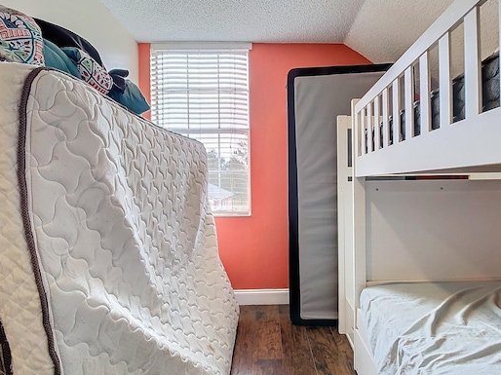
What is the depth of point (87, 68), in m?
1.299
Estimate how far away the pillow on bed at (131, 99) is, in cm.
167.7
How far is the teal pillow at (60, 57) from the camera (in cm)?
117.5
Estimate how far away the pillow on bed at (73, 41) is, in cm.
134.7
